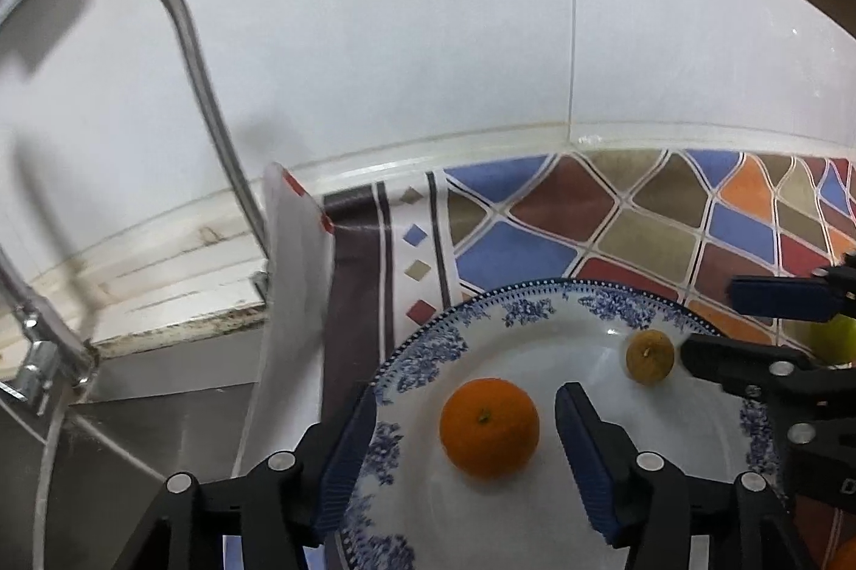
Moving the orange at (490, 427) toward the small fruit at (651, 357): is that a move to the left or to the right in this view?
right
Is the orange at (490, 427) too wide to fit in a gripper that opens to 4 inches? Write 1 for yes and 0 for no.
0
